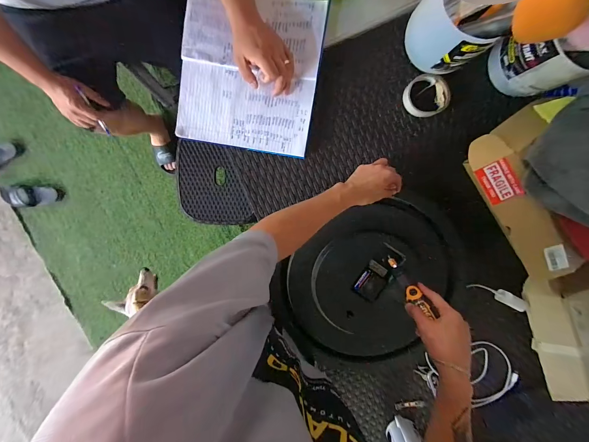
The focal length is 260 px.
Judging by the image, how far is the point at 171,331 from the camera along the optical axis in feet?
0.603

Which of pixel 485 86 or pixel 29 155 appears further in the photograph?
pixel 29 155

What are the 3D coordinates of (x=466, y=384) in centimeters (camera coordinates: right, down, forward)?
(23.6, 22.5, 35.9)

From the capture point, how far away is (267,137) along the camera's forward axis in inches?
22.31

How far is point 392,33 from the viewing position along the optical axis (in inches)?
21.10

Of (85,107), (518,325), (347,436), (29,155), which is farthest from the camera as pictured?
(29,155)

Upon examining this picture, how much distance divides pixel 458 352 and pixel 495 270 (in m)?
0.343

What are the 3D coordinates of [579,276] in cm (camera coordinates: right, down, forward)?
(72.9, 14.2, 66.6)

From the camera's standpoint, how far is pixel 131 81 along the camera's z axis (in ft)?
3.851

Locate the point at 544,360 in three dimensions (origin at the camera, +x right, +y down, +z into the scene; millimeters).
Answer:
(575, 321, 598)

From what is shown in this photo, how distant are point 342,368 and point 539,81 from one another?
72.3 centimetres

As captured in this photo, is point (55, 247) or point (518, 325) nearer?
point (518, 325)

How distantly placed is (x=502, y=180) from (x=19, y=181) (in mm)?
1810

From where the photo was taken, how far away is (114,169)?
48.68 inches

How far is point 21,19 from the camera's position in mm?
613

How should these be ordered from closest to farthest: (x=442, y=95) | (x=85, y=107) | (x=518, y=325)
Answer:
(x=442, y=95)
(x=518, y=325)
(x=85, y=107)

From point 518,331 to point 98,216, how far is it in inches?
64.17

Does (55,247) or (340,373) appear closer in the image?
(340,373)

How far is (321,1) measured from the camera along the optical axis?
1.710 ft

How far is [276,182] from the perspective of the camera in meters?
0.598

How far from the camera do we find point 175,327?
0.187m

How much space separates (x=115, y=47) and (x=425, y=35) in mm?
894

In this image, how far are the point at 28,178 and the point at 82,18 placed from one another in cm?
88.1
